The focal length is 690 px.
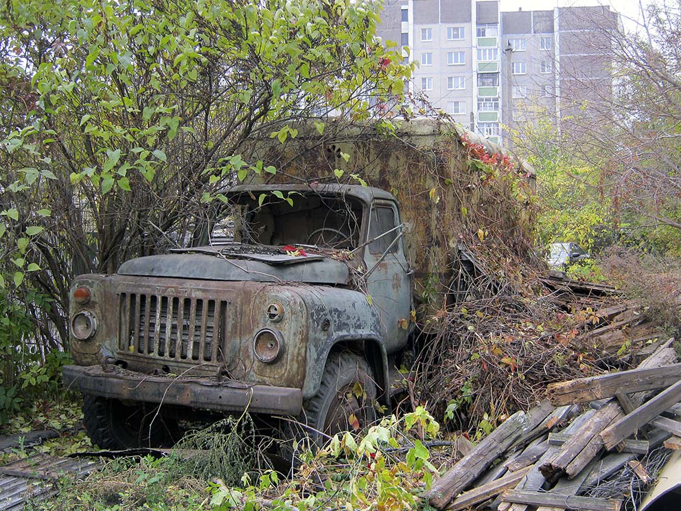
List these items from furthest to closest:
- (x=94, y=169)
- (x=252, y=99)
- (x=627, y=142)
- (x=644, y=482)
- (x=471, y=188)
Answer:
(x=627, y=142)
(x=471, y=188)
(x=252, y=99)
(x=94, y=169)
(x=644, y=482)

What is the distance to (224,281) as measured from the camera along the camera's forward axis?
15.7ft

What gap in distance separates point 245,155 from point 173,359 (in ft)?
8.93

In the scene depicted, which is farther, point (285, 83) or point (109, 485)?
point (285, 83)

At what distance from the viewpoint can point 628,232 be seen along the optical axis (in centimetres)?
1365

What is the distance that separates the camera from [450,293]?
273 inches

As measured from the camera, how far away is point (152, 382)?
14.8 feet

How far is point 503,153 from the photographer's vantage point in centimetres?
952

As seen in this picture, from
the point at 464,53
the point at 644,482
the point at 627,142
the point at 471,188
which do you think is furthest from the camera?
the point at 464,53

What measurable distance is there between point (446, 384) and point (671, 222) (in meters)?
6.94

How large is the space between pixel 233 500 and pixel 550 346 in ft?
11.2

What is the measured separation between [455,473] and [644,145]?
8.55 m

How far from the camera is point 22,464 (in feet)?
16.5

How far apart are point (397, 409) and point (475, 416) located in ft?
2.23

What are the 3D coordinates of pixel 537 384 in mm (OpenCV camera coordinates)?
(1610, 1050, 5627)

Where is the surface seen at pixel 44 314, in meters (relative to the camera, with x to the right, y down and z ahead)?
(-2.95, 0.58, 6.84)

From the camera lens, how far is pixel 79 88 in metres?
5.92

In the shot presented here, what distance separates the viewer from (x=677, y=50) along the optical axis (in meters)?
11.2

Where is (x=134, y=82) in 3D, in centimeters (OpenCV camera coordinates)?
(-183, -154, 610)

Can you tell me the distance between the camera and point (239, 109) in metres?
6.36

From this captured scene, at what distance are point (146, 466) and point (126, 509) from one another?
459 millimetres

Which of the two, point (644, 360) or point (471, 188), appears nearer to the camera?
point (644, 360)
